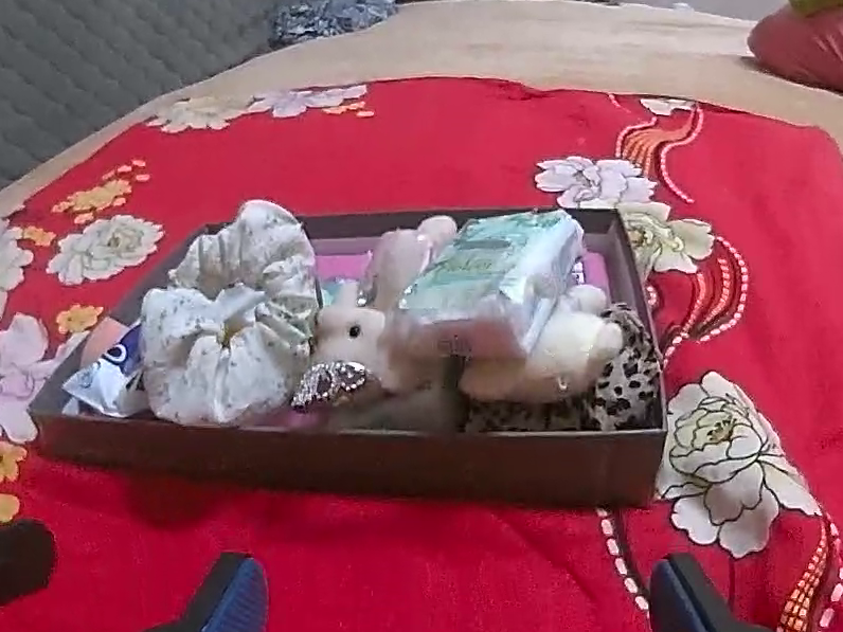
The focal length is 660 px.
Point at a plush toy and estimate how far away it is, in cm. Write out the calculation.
Pixel: (577, 344)
Edge pixels: (494, 401), (607, 319)
Size in the image = √((607 − 494)² + (401 − 319)²) = 140 px
Physical size ≈ 5.5 cm
Depth = focal length × physical size / size in the image = 660 × 5.5 / 140 = 25.9 cm
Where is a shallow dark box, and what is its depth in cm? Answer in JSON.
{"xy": [524, 468], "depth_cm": 24.9}
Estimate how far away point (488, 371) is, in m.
0.24
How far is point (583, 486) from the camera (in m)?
0.25
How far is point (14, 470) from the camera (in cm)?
27.5
